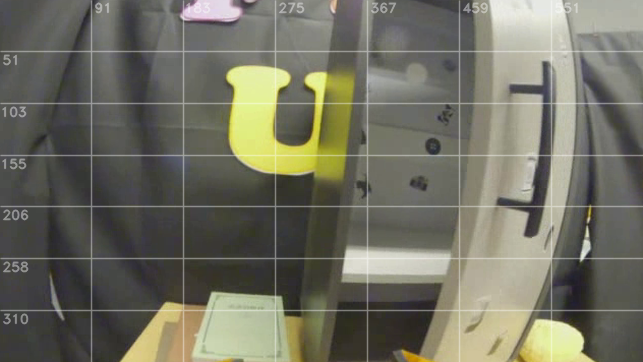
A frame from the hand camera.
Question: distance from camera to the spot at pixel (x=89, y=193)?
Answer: 68.6 centimeters

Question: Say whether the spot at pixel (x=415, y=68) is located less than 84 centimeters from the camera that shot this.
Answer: yes

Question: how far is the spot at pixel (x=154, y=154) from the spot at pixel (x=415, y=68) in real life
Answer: 62.3 centimeters

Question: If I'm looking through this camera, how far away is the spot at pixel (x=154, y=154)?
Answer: 71.2 centimeters

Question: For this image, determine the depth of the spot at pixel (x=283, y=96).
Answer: 75.2 centimeters

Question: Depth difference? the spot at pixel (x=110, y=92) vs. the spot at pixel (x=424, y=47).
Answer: 10.0 centimeters

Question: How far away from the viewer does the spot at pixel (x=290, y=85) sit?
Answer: 75.3 centimeters

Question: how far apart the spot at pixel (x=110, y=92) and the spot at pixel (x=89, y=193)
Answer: 29.6 centimeters

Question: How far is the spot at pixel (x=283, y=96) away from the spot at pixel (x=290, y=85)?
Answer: 3.6 centimeters

